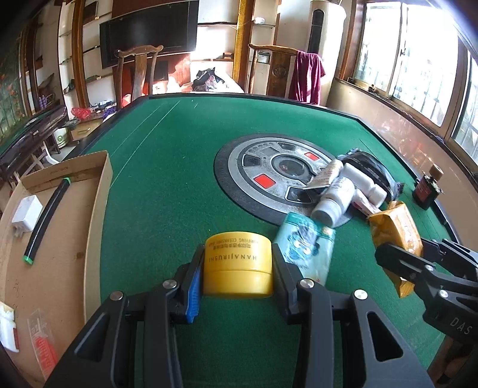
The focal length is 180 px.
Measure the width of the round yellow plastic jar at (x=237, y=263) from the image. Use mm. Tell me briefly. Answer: 36 millimeters wide.
